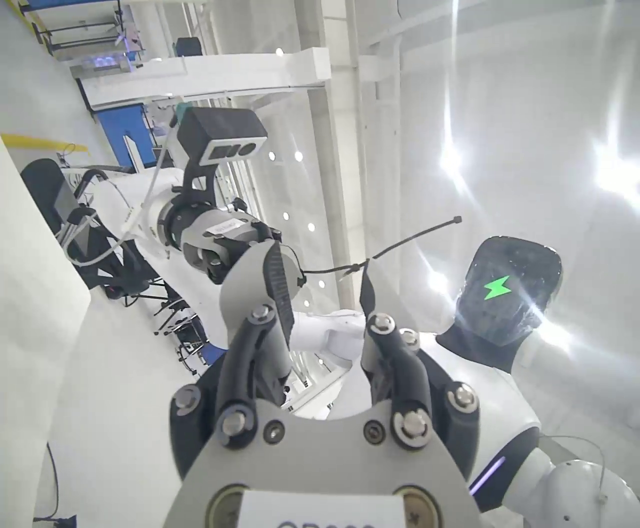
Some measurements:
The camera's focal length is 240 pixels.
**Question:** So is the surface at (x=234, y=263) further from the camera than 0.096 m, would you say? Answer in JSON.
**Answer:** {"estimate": true}

